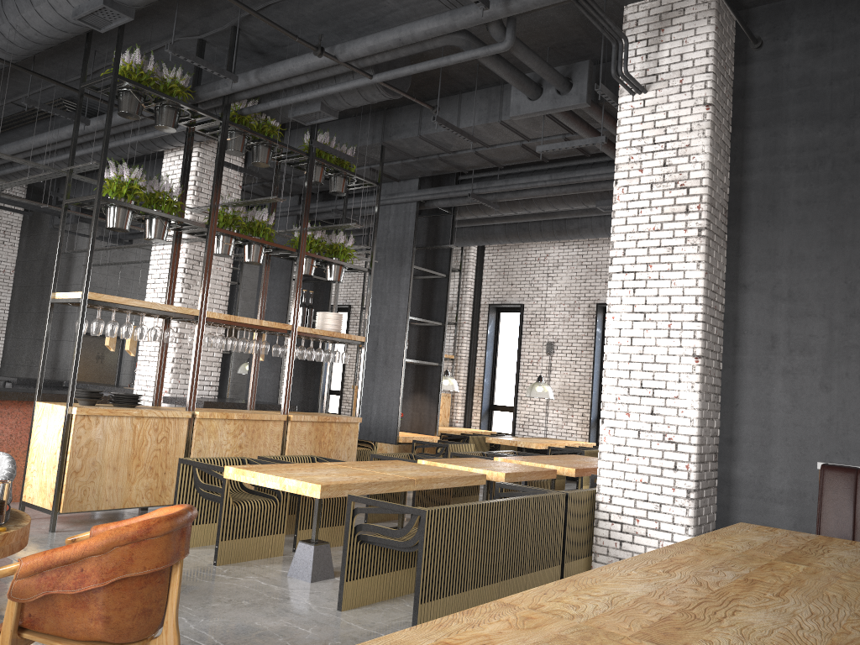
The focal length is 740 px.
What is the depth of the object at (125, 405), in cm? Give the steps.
Edge pixels: (107, 404), (138, 405)
Real span ≈ 28.3 cm
Span in pixels = √((138 - 107)² + (405 - 404)²) = 31 px
Depth = focal length · real span / span in pixels = 740 · 28.3 / 31 = 675.5 cm
